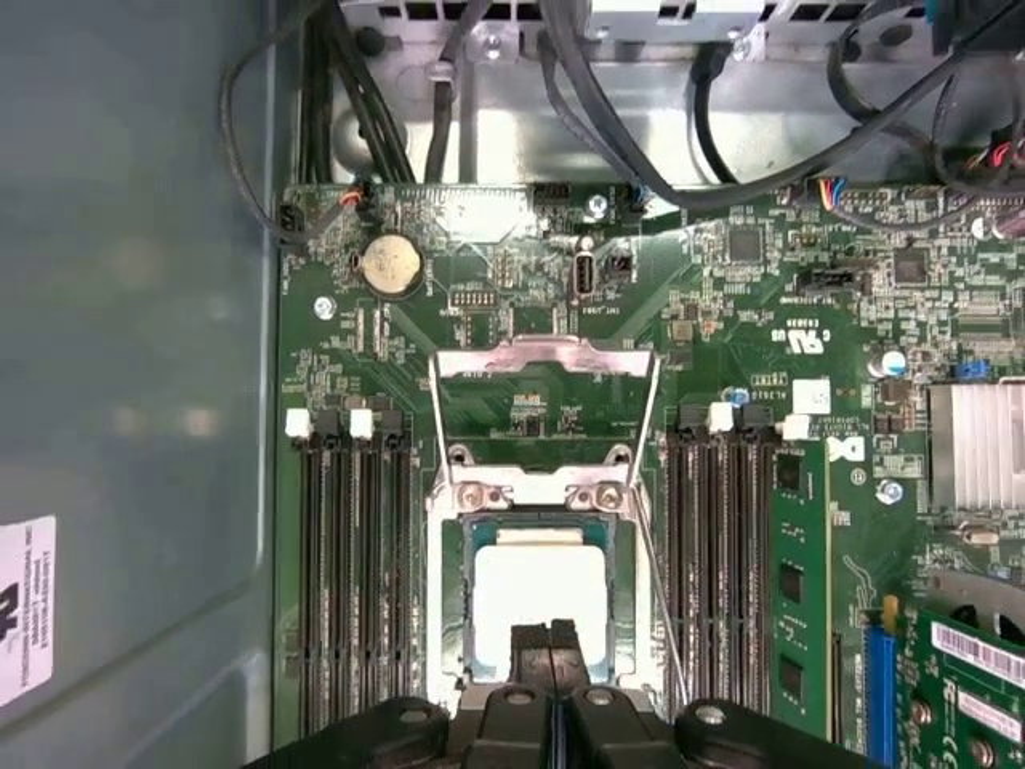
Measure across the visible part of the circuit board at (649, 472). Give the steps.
Actual size ≈ 22.6 cm
Edge pixels: (276, 462), (932, 480)
Size in the image = √((932 - 276)² + (480 - 462)²) = 656 px
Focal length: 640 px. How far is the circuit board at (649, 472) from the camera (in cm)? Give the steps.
Depth = focal length · actual size / size in the image = 640 · 22.6 / 656 = 22.0 cm
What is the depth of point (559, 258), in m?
0.221
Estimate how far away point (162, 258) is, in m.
0.152
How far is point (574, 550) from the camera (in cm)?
20.8
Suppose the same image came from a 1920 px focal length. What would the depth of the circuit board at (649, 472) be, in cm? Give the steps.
Depth = focal length · actual size / size in the image = 1920 · 22.6 / 656 = 66.1 cm
